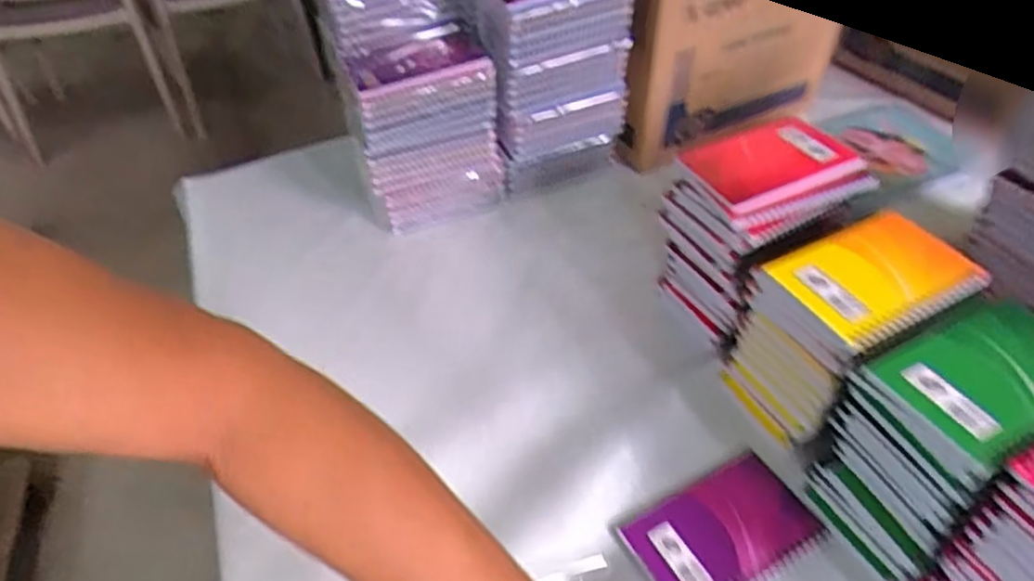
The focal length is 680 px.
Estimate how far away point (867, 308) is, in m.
0.497
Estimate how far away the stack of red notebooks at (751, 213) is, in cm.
63.7
